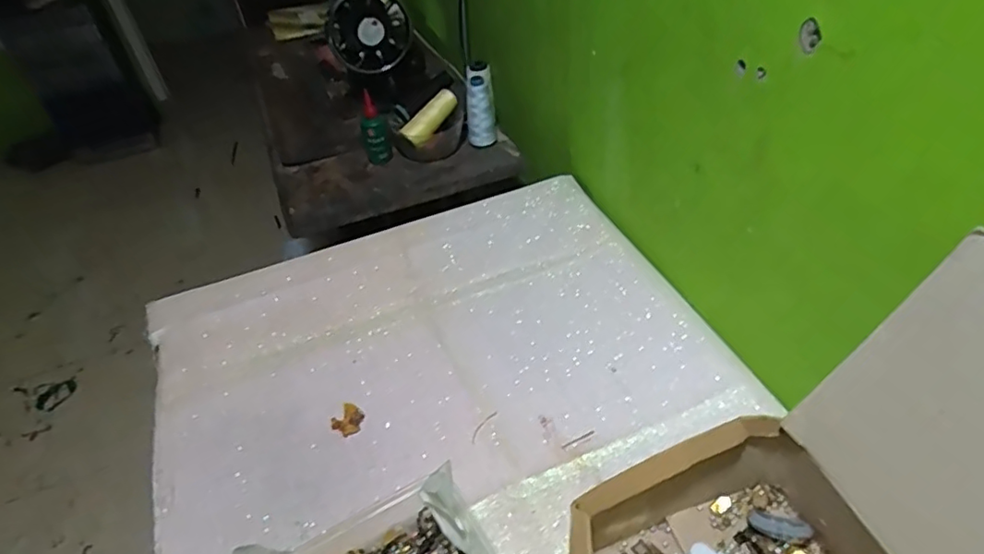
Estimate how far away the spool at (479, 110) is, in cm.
98.3
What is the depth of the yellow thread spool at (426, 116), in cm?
96.2
